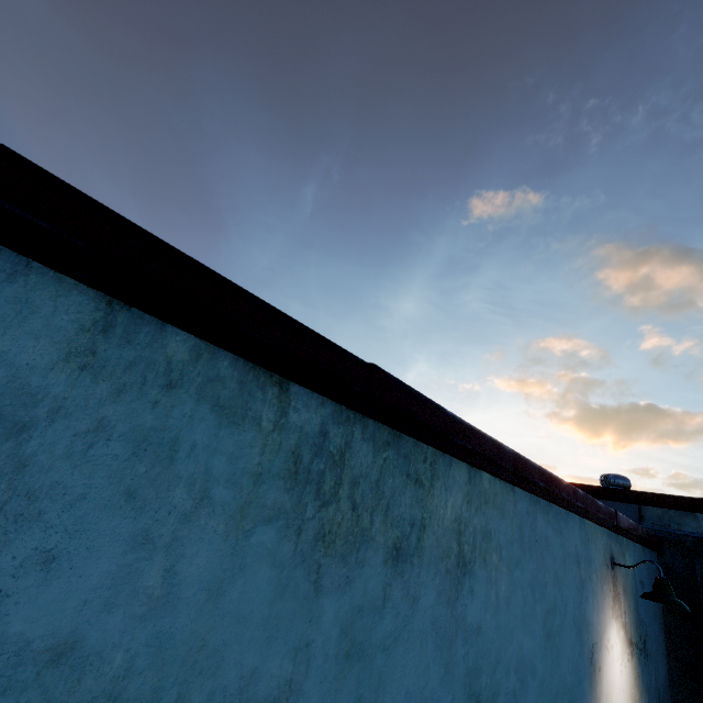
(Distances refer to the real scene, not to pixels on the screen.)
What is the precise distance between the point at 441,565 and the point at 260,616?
130 centimetres

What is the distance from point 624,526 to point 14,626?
6508 mm

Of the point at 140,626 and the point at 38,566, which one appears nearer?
the point at 38,566

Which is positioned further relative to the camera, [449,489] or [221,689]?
[449,489]

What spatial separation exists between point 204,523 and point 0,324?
947mm

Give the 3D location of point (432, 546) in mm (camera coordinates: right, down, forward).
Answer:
(519, 1255, 2262)

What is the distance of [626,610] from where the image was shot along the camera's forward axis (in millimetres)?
4816

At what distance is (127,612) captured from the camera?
1171 millimetres

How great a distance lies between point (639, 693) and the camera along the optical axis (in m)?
4.69

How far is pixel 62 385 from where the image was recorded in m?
1.14

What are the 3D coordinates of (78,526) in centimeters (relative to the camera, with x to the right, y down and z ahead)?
(-87, 56, 112)

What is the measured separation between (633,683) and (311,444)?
6.14m

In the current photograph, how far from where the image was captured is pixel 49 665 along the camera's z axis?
3.38 ft

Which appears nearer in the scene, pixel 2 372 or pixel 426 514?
pixel 2 372

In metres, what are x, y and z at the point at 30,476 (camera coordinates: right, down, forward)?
(-0.97, 0.38, 1.06)

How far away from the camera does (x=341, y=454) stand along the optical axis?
1.87 meters

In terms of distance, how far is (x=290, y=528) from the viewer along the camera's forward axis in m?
1.61

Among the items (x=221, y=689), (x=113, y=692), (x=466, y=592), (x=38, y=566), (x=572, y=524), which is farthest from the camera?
(x=572, y=524)

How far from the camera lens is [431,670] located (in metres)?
2.10

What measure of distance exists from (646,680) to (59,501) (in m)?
7.65

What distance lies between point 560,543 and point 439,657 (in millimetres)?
2196

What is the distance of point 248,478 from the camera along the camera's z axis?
151 cm

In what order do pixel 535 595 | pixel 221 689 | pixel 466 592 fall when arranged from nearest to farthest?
pixel 221 689 < pixel 466 592 < pixel 535 595
